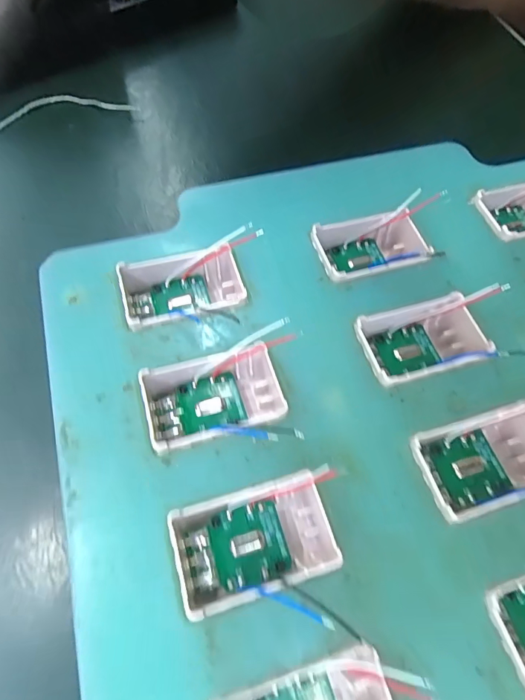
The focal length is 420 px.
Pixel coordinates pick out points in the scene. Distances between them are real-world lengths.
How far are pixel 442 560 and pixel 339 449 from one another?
2.9 centimetres

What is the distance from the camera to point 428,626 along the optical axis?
79mm

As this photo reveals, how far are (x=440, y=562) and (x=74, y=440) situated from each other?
8.0 centimetres

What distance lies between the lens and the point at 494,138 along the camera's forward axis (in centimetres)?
28.7

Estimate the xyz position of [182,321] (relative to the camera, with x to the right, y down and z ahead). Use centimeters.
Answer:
(-2.0, -0.7, 10.7)

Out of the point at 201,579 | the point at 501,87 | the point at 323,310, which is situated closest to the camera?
the point at 201,579

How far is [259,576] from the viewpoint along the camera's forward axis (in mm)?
88

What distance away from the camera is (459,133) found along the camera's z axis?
288mm

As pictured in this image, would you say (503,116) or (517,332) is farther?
(503,116)

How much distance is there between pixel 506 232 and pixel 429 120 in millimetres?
203

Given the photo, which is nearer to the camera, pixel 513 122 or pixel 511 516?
pixel 511 516

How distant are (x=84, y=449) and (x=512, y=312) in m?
0.114

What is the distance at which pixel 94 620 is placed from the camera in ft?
0.247

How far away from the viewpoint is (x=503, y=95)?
0.889ft

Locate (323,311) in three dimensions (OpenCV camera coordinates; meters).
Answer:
(0.016, -0.010, 0.110)

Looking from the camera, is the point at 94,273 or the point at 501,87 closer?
the point at 94,273

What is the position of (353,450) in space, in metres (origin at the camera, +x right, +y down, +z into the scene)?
(0.020, 0.023, 0.094)

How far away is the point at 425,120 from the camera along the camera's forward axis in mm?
284

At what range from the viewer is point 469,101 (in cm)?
27.5

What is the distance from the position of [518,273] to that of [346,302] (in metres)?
0.052

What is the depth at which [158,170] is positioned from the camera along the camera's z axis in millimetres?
267

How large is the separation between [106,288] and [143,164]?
7.27 inches

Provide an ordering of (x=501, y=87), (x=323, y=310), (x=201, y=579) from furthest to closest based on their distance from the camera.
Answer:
1. (x=501, y=87)
2. (x=323, y=310)
3. (x=201, y=579)
